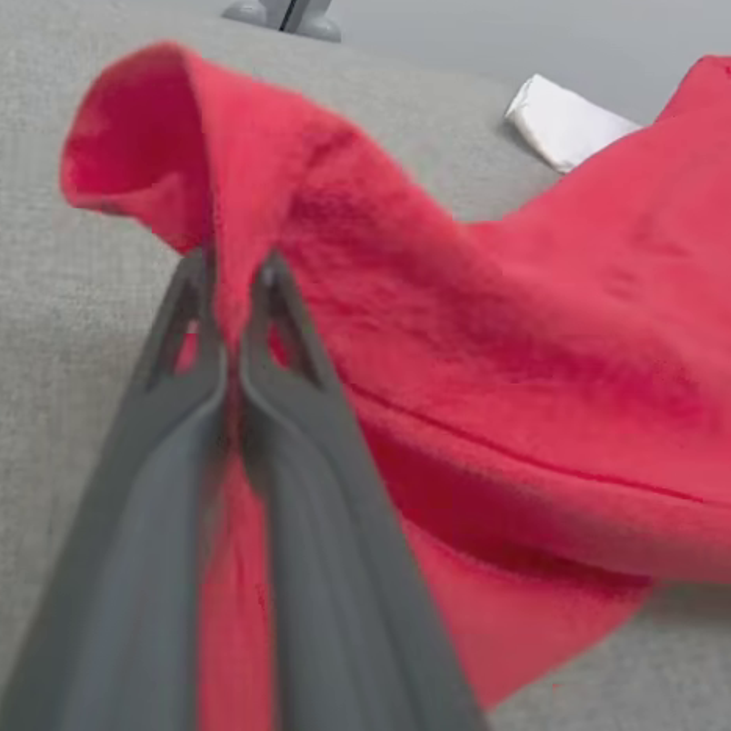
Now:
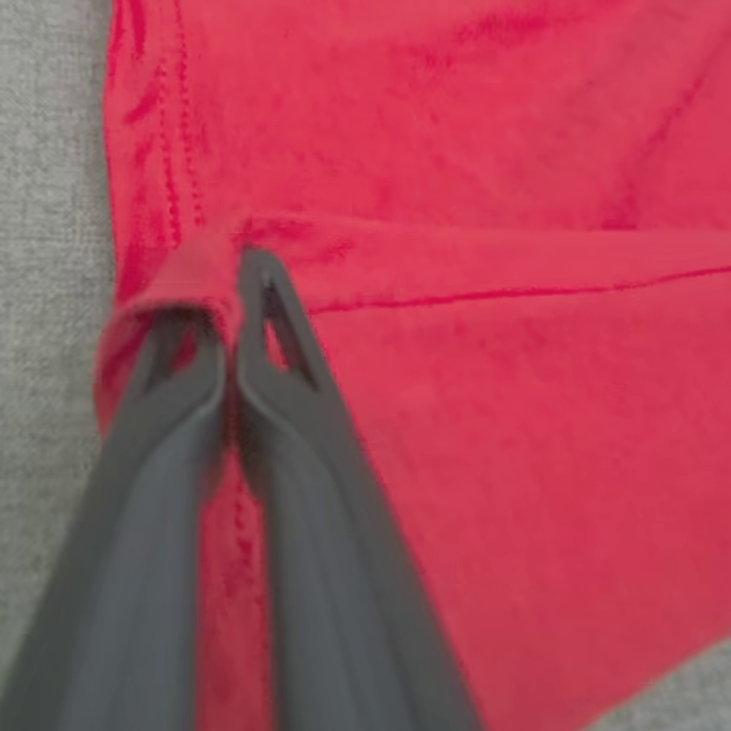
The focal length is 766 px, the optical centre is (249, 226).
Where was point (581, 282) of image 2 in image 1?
hidden
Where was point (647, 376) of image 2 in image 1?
hidden
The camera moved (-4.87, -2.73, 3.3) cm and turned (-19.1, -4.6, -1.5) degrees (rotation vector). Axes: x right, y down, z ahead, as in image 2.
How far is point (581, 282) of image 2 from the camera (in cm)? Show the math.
Match in image 1: hidden, so can't triangulate
Depth ≈ 15.3 cm
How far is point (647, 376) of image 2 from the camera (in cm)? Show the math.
Match in image 1: hidden, so can't triangulate
Depth ≈ 14.9 cm
